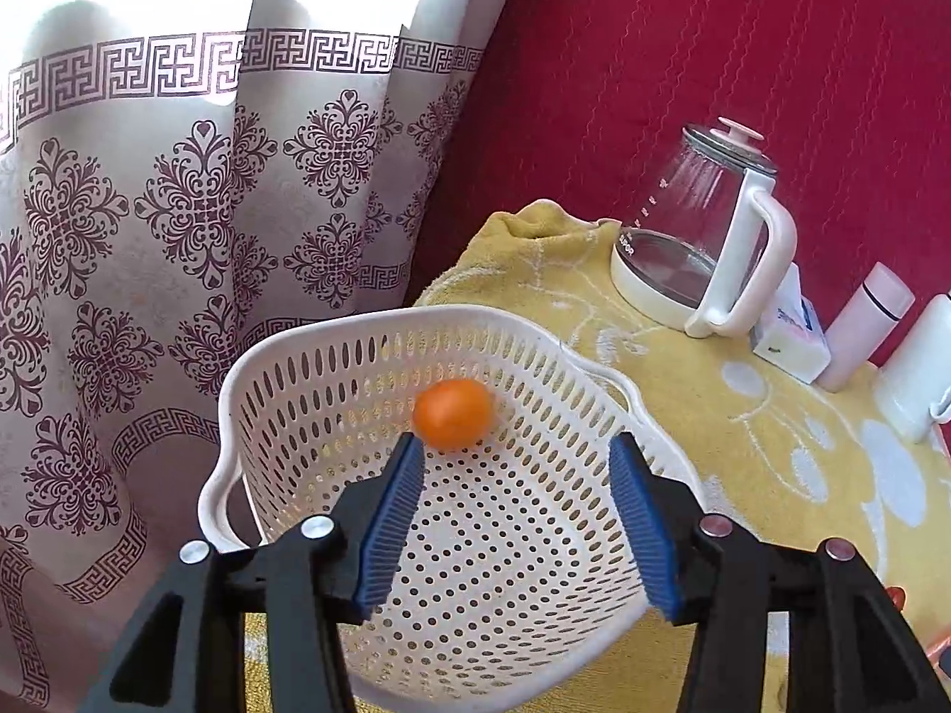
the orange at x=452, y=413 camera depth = 21.4cm
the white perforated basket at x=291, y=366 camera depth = 16.7cm
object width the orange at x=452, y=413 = 4.5cm
